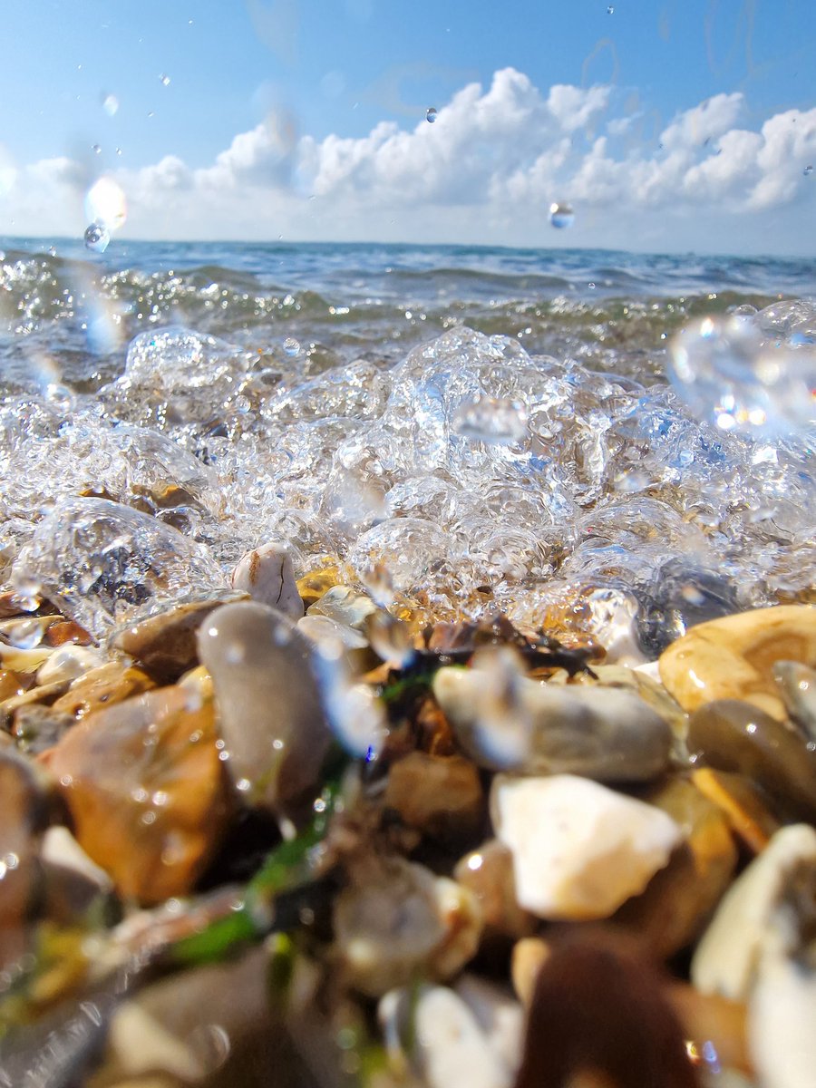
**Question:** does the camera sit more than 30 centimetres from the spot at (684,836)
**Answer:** no

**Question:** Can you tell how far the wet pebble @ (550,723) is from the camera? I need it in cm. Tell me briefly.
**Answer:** Close to 15.8 centimetres.

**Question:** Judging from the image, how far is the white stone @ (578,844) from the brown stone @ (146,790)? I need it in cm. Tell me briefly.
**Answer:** Roughly 7.0 centimetres.

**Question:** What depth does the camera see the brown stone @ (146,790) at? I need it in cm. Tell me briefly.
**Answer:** Somewhere near 15.2 centimetres.

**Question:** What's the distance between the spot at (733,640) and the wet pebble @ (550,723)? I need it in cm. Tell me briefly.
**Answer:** I get 6.8 centimetres.

